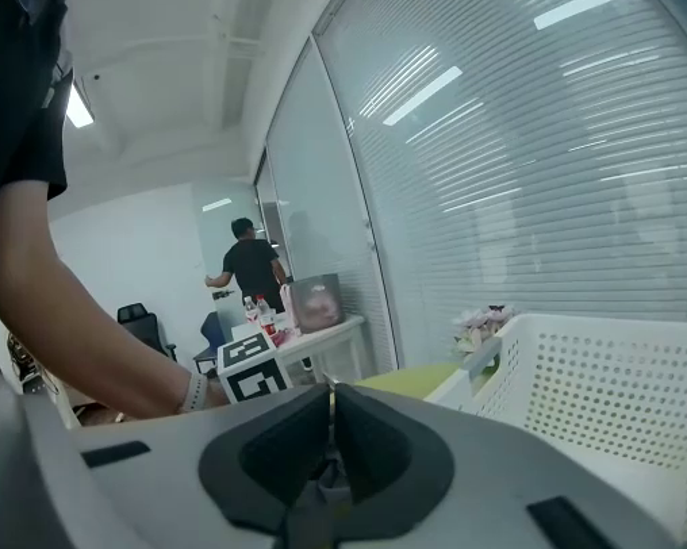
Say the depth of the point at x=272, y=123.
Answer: 1.42 m
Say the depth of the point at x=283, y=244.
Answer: 1.79 m
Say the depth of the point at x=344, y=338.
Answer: 0.93 m
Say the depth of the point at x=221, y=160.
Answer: 2.25 m
